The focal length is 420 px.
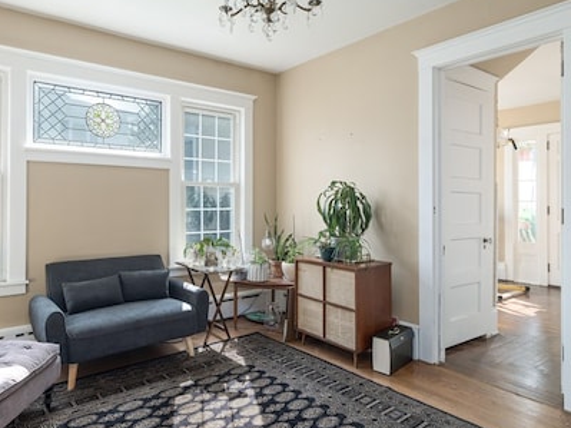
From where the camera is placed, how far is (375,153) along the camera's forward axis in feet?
12.8

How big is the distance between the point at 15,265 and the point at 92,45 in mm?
2033

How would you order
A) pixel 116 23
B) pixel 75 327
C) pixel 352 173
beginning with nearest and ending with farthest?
pixel 75 327 < pixel 116 23 < pixel 352 173

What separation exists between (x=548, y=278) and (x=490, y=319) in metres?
3.22

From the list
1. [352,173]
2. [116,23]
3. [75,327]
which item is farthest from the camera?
[352,173]

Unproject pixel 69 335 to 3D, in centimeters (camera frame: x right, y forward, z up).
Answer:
(-149, 279, -83)

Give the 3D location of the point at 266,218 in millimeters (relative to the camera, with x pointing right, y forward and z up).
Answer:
(-239, 4959, -43)

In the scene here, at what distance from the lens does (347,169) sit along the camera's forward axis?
4160 mm

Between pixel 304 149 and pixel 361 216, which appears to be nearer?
pixel 361 216

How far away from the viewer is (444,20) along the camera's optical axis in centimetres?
338

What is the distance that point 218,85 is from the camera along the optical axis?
4.48 m

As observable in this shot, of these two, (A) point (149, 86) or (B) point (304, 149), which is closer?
(A) point (149, 86)

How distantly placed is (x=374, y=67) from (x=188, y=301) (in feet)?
8.79

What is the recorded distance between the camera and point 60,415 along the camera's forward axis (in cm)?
250

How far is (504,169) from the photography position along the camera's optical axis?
280 inches

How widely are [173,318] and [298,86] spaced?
289 centimetres

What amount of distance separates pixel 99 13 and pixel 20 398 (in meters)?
2.89

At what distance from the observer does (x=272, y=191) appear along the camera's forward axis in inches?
198

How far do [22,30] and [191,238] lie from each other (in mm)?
2419

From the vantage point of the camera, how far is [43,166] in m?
3.38

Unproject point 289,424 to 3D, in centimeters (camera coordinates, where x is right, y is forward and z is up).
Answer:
(1, 251, -123)

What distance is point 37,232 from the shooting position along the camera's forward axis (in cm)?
336
